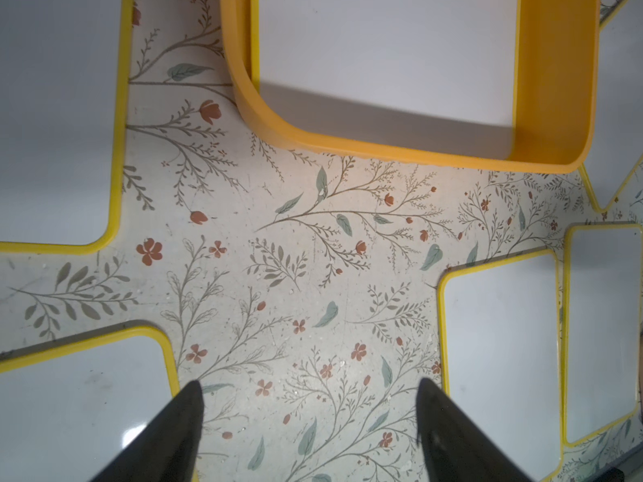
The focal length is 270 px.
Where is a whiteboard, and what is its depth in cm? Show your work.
Location: (604, 261)
Edge pixels: (600, 429), (604, 225)
Span in pixels = √((604 - 600)² + (429 - 225)²) = 204 px
Real span ≈ 30.1 cm
Depth = focal length × real span / span in pixels = 270 × 30.1 / 204 = 39.8 cm
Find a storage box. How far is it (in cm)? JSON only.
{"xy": [558, 20], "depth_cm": 28.0}
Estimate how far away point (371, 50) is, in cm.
25.2
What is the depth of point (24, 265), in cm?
16.8
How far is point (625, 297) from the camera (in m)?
0.446
